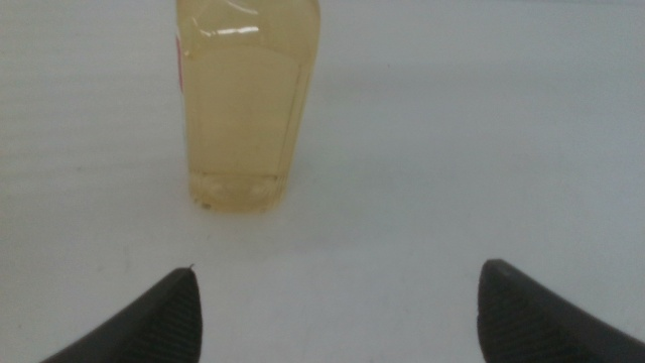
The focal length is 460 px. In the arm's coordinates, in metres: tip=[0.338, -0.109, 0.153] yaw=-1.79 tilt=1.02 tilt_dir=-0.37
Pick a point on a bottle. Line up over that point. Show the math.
Bottle: pixel (247, 111)
Spot straight below the gripper: below the image
Error right in the image ≈ -0.027 m
Error up in the image ≈ 0.104 m
Image right, in the arm's axes = (cos(yaw), sin(yaw)) = (cos(-1.79), sin(-1.79)) = (-0.217, -0.976)
Image up, in the arm's axes = (-sin(yaw), cos(yaw)) = (0.976, -0.217)
Move = error right · image right + error up · image up = -0.027 · (-0.217, -0.976) + 0.104 · (0.976, -0.217) = (0.107, 0.004) m
New position = tip + move = (0.338, -0.109) + (0.107, 0.004) = (0.445, -0.105) m
Distance to move = √(0.107² + 0.004²) = 0.107 m
Lined up to begin with (within 0.02 m)? 0.107 ≥ 0.02, so no
